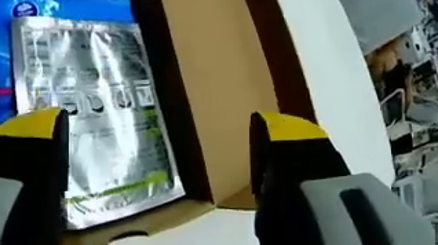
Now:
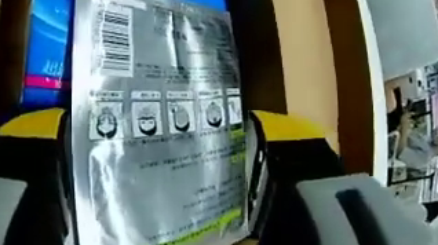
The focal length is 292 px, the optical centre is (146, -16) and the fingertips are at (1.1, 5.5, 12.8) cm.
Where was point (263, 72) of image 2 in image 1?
[169, 65]
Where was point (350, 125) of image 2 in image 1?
[287, 103]
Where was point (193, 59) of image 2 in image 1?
[101, 62]
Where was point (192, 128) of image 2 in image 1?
[106, 109]
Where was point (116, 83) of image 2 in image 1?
[44, 83]
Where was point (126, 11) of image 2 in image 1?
[45, 36]
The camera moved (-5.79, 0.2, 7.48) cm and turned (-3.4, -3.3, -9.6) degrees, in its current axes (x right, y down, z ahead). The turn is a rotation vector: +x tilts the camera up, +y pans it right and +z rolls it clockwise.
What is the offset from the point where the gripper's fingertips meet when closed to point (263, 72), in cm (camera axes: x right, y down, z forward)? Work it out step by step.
In image 1: (169, 65)
Lens distortion: too large to triangulate
Depth ≈ 16.9 cm
Right of the camera ≈ 7.4 cm
Down from the camera ≈ 5.6 cm
Offset = (right, down, depth) - fingertips = (7.4, 5.6, 16.9) - (1.1, 5.5, 12.8) = (6.3, 0.1, 4.1) cm
Between the fingers? no
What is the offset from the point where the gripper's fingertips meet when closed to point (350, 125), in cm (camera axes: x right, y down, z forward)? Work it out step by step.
In image 1: (287, 103)
Lens distortion: too large to triangulate
Depth ≈ 21.3 cm
Right of the camera ≈ 20.4 cm
Down from the camera ≈ 14.2 cm
Offset = (right, down, depth) - fingertips = (20.4, 14.2, 21.3) - (1.1, 5.5, 12.8) = (19.3, 8.7, 8.5) cm
Between the fingers? no
